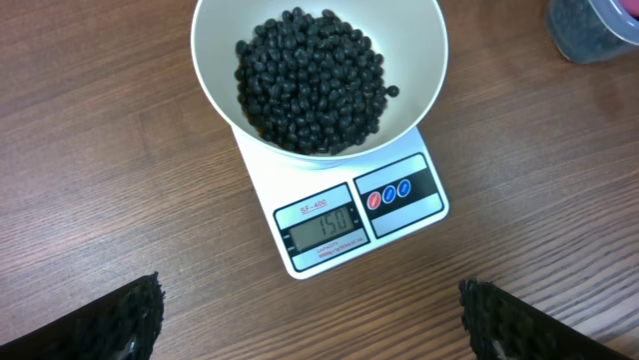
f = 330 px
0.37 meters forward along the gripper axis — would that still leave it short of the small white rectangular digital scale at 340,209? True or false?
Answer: false
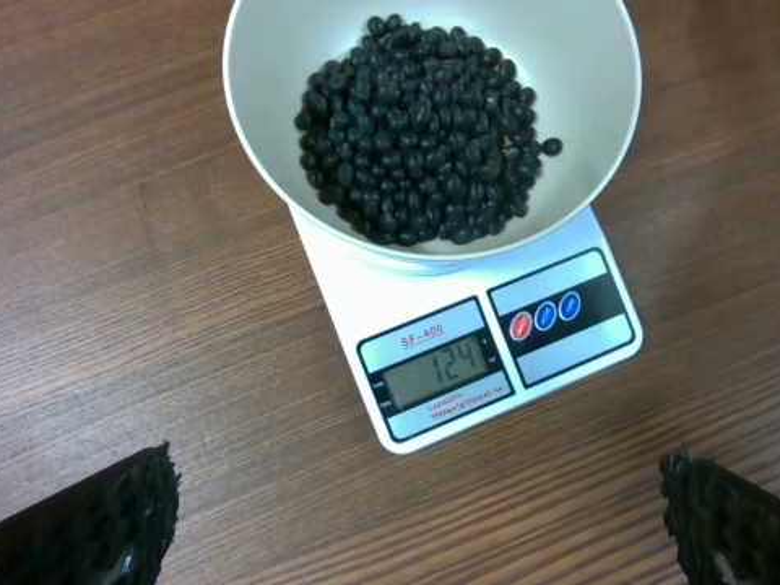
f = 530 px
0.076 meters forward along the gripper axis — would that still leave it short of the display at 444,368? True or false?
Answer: true
